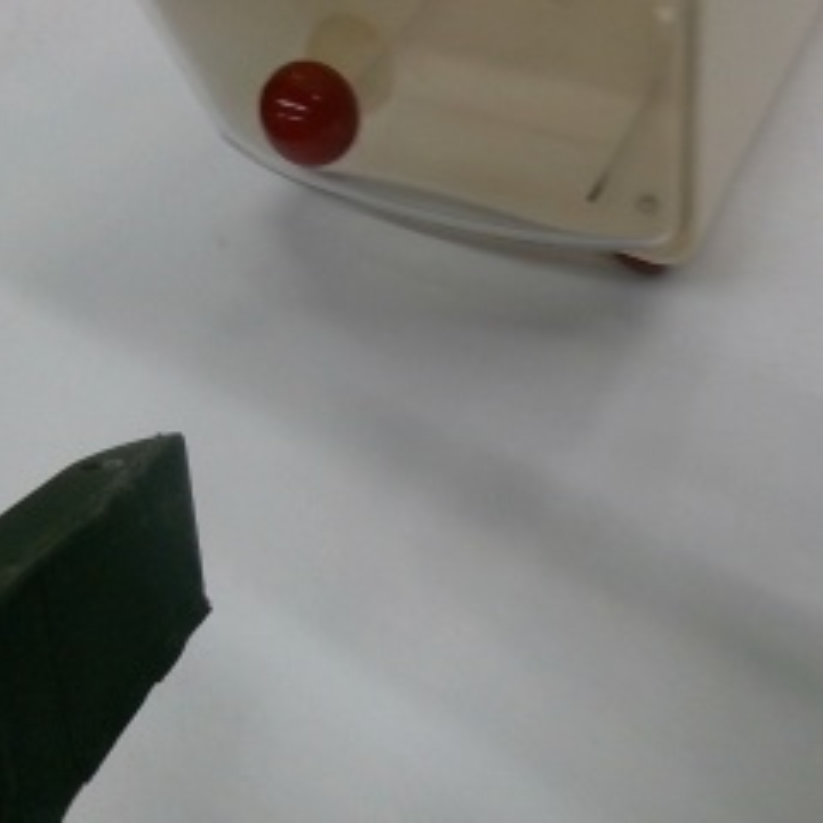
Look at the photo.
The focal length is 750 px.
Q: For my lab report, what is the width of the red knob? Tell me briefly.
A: Something like 1.7 cm.
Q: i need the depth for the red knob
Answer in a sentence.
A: The depth is 12.9 cm.
